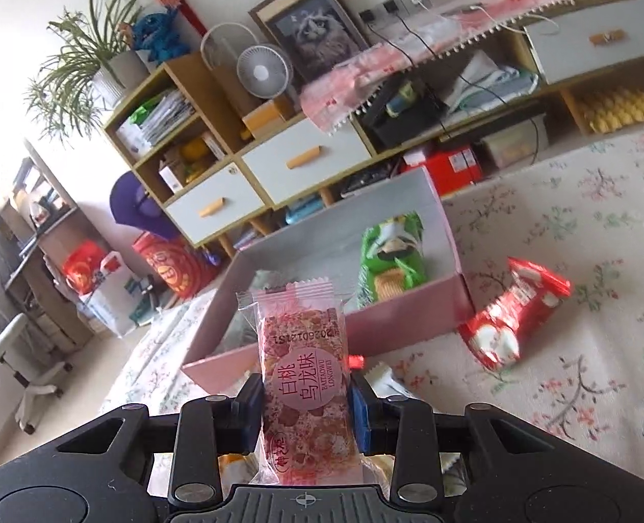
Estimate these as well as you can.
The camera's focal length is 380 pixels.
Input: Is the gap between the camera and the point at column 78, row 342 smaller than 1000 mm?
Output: No.
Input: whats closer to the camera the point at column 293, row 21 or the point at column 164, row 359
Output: The point at column 164, row 359.
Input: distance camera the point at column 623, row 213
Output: 232 mm.
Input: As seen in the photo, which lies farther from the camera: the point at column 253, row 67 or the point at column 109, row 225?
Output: The point at column 109, row 225.
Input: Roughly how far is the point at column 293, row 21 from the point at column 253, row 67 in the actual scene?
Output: 224 mm.
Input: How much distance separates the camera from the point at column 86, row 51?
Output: 1052 mm.
